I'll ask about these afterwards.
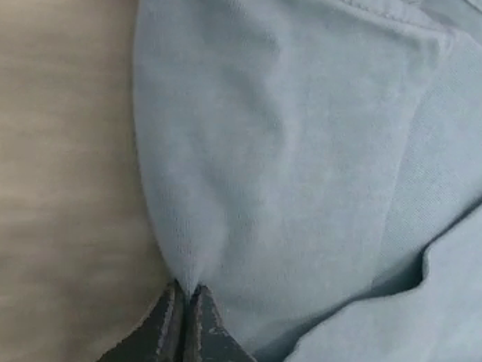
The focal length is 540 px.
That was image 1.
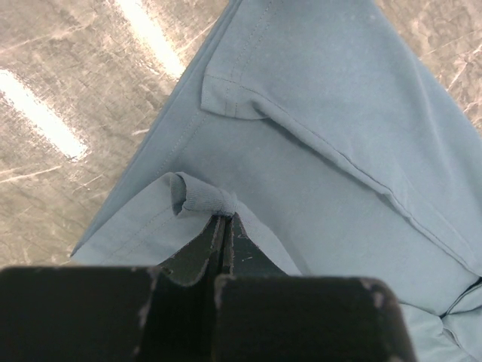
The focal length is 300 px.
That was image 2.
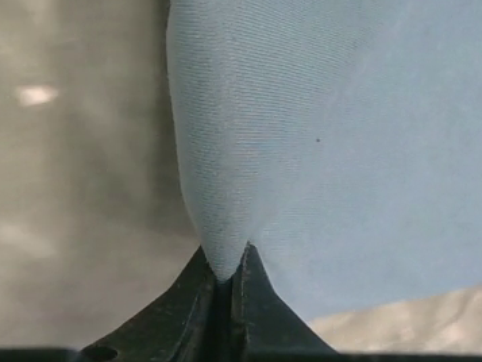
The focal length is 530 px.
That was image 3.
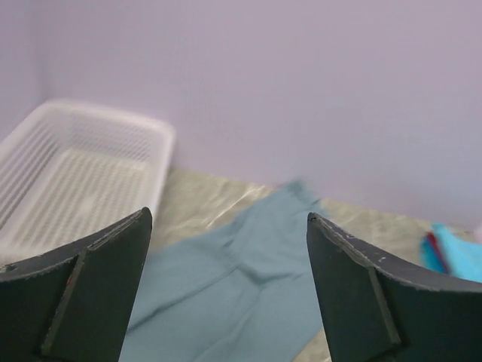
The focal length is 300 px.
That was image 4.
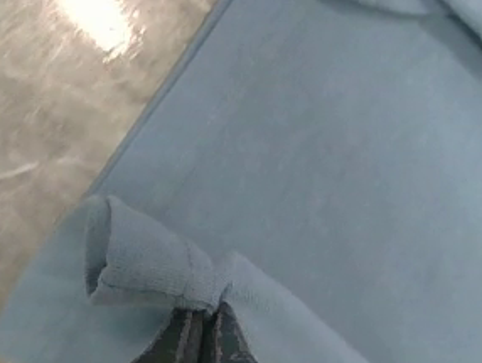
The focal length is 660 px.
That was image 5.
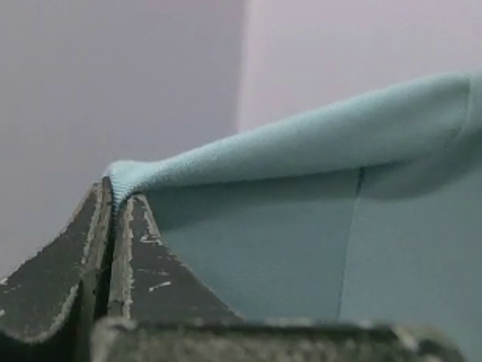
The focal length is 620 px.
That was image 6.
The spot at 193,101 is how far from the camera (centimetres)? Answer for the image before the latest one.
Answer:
The depth is 21.7cm.
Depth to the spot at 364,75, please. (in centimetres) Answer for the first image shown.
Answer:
Maybe 16.3cm.
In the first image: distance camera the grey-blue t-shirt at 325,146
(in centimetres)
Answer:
The depth is 16.2cm.
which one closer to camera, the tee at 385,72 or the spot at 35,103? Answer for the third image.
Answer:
The spot at 35,103 is closer.
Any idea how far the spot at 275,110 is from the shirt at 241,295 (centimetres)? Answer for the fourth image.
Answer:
About 36.8cm apart.
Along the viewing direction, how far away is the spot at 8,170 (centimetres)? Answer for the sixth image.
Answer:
Around 79.6cm.
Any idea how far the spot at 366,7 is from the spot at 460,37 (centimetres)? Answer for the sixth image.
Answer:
I get 14.7cm.
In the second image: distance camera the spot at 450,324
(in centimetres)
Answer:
About 35.7cm.
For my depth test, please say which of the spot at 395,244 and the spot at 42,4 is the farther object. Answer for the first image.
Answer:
I'd go with the spot at 395,244.
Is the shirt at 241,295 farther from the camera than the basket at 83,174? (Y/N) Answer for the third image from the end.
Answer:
N
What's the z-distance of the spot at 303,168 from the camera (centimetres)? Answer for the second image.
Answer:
23.6cm from the camera.
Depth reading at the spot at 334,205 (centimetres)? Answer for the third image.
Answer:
It's roughly 21.3cm from the lens.
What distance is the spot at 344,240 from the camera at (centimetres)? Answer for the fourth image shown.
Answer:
The spot at 344,240 sits about 10.5cm away.
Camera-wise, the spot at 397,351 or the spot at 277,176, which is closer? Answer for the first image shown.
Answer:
It looks like the spot at 277,176 is nearer.
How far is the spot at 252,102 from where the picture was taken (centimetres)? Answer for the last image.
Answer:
110.5cm.
